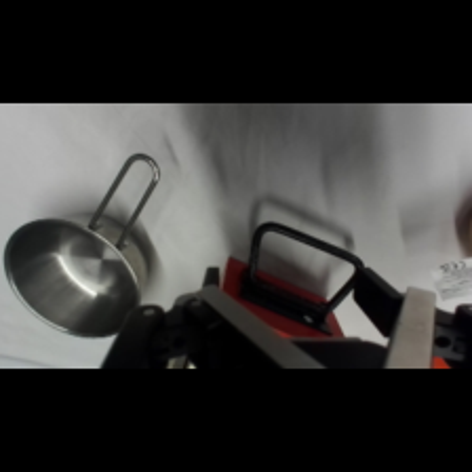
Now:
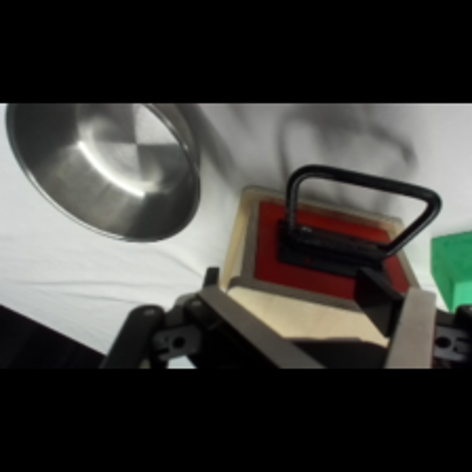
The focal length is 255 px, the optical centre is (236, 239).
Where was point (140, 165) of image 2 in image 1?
[100, 273]
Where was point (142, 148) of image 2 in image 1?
[105, 262]
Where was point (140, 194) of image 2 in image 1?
[93, 294]
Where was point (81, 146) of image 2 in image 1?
[58, 254]
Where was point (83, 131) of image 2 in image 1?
[64, 246]
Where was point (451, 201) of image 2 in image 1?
hidden
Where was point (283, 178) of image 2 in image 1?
hidden
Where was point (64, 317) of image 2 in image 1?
out of view
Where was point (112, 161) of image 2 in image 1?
[79, 267]
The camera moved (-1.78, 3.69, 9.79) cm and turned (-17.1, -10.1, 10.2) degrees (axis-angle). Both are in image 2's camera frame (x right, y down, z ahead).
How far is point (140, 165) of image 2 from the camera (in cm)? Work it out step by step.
Same point in image 1: (100, 273)
Lens distortion: small
With the camera's turn undone = (100, 273) rotated by (17.1, 10.1, -10.2) degrees = (155, 215)
Parallax in y = 215 - 165 = 50 px
Pixels from centre = 215 - 239 = -24 px
Depth = (focal length * move down - pixels from centre * move ahead) / parallax = (255 * 3.69 - (-24) * 9.79) / 50 = (940.95 - (-234.96)) / 50 = 1175.91 / 50 = 23.5 cm
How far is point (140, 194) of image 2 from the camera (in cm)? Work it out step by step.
Same point in image 1: (93, 294)
Lens distortion: small
With the camera's turn undone = (93, 294) rotated by (17.1, 10.1, -10.2) degrees = (155, 234)
Parallax in y = 234 - 194 = 40 px
Pixels from centre = 234 - 239 = -5 px
Depth = (focal length * move down - pixels from centre * move ahead) / parallax = (255 * 3.69 - (-5) * 9.79) / 40 = (940.95 - (-48.95)) / 40 = 989.9 / 40 = 24.7 cm
